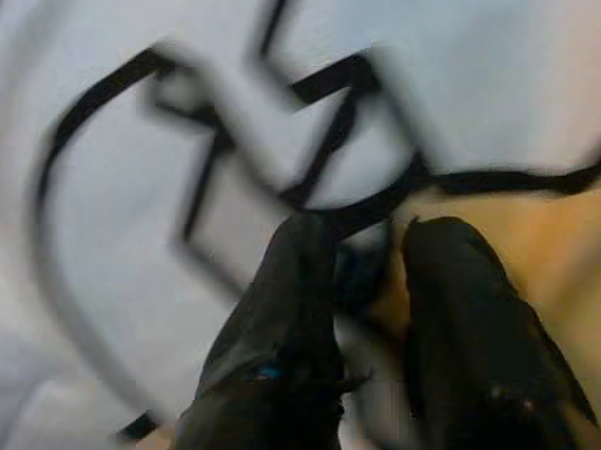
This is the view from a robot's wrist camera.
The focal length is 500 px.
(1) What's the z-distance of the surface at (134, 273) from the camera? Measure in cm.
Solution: Maybe 13.2 centimetres.
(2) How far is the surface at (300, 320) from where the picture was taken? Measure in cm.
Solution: I'd say 6.9 centimetres.
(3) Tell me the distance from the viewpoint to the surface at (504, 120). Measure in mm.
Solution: Maybe 103 millimetres.
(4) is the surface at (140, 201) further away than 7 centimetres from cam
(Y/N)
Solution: Y
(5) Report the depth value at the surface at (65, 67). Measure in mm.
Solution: It's about 129 millimetres away.
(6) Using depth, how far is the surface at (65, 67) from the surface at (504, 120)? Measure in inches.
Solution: About 4.3 inches, straight-line.
